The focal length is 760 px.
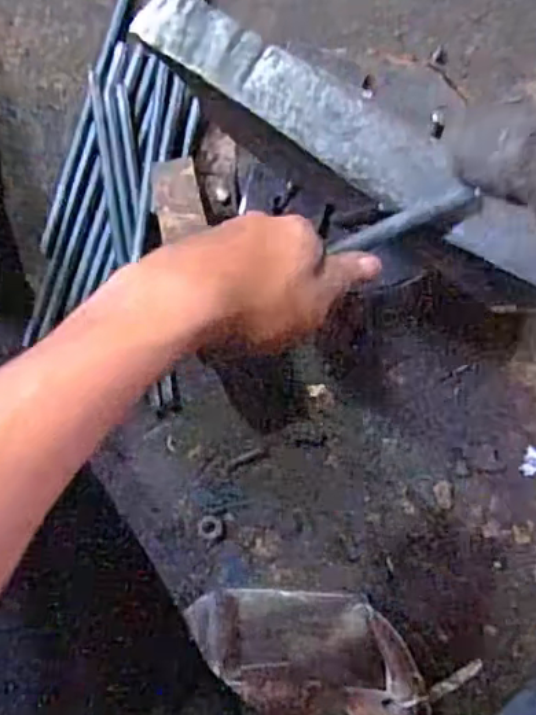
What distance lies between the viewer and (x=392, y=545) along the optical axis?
818 mm

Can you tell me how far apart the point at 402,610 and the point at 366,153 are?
1.809 feet

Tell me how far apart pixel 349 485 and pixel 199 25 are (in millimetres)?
523

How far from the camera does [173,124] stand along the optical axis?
74.4 cm

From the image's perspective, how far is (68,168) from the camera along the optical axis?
29.49 inches

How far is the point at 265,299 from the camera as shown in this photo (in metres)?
0.34

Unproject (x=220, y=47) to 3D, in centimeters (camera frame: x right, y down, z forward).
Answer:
(-2.6, -17.0, 41.9)

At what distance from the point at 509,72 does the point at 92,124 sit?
0.43 meters

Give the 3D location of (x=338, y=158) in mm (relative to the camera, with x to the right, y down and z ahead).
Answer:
(40, -111, 428)

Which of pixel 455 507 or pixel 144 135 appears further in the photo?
pixel 455 507

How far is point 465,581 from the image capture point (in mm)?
818

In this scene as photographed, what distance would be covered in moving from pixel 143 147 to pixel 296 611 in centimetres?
48.5

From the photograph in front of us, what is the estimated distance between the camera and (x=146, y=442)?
0.77 m

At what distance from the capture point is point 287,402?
2.627 feet

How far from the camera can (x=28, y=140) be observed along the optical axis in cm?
74.5

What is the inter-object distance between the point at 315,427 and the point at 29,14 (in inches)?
19.71

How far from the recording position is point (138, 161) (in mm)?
743

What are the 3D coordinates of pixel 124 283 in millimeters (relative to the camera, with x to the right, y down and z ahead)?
(-61, -32, 327)

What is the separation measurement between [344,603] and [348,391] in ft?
0.72

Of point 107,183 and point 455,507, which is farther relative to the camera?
point 455,507
